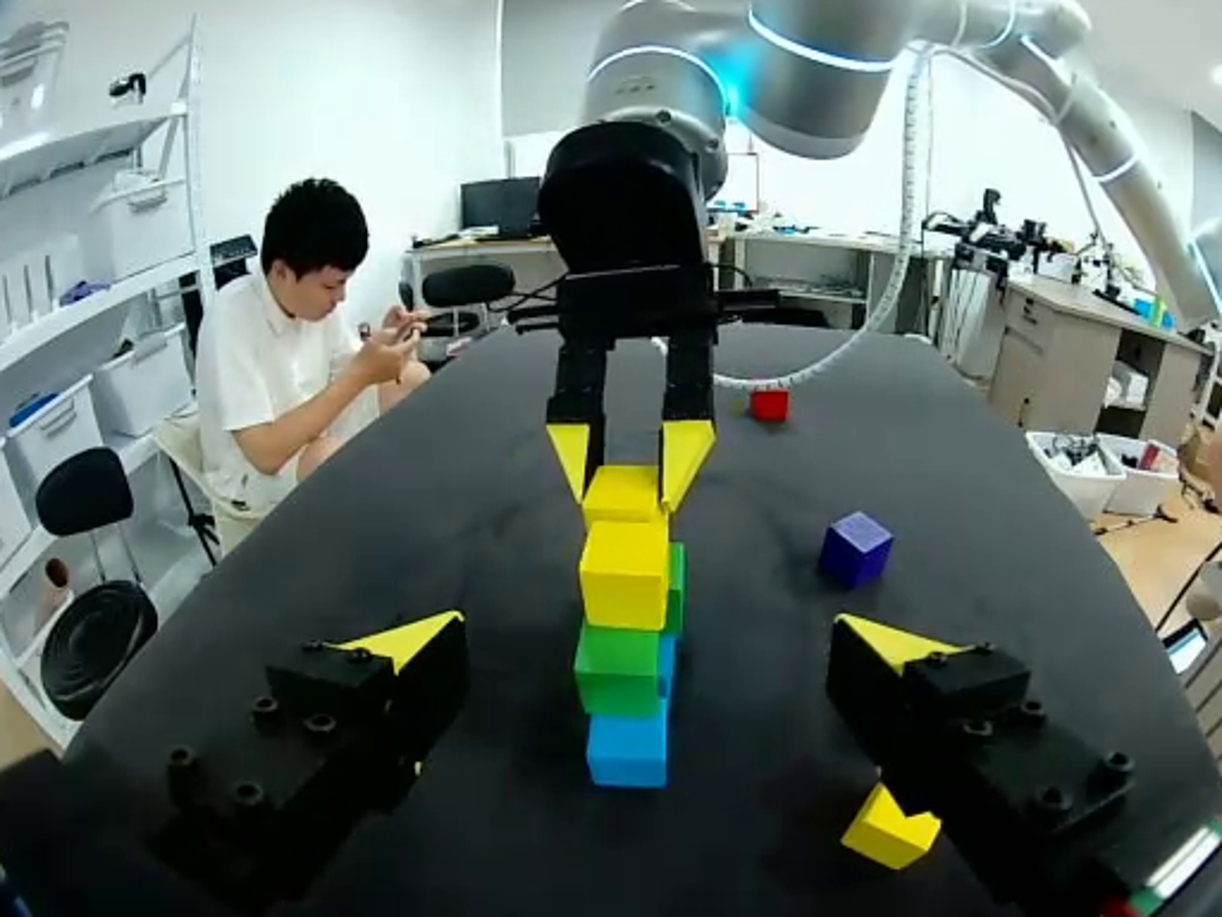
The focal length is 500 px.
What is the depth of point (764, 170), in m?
2.651
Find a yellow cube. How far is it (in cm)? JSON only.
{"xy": [626, 564], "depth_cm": 17.8}
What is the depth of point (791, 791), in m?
0.169
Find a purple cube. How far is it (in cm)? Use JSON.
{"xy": [858, 545], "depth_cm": 26.5}
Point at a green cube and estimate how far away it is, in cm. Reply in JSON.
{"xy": [614, 660], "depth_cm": 17.4}
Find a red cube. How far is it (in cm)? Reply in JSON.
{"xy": [769, 404], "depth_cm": 46.7}
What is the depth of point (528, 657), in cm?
24.0
